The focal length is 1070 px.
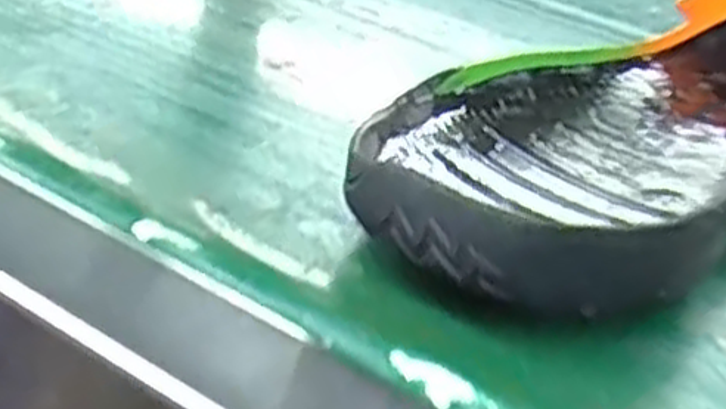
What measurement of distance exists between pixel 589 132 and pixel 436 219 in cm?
13.5

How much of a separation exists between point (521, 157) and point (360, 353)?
0.359 ft

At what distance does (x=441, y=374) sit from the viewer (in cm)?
23.8

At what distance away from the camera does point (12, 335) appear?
84.3cm

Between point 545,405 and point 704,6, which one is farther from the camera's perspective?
point 704,6

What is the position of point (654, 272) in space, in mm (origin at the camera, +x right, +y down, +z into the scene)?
(72, 17, 263)

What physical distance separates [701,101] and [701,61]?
4.0 cm

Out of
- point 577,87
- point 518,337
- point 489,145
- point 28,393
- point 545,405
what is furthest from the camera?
point 28,393

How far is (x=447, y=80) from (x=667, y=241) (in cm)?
10.4

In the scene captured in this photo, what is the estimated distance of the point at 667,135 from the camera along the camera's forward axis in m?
0.359

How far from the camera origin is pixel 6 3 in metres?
0.726

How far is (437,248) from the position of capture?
0.241m

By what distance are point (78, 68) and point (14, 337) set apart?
0.712 ft

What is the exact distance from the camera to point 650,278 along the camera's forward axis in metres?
0.265

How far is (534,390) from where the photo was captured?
241mm

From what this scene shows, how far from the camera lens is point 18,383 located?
2.783 feet

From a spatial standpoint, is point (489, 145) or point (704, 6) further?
point (704, 6)

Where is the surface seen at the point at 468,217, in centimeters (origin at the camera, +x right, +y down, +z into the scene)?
(2.3, 0.3, 23.4)

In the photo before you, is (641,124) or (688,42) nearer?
(641,124)

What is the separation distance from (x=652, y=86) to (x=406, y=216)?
7.27 inches

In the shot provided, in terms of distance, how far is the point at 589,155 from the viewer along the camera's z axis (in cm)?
34.0

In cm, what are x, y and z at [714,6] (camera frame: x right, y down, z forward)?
(13.8, -7.8, 42.2)

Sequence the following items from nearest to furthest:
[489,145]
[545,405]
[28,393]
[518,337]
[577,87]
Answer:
1. [545,405]
2. [518,337]
3. [489,145]
4. [577,87]
5. [28,393]
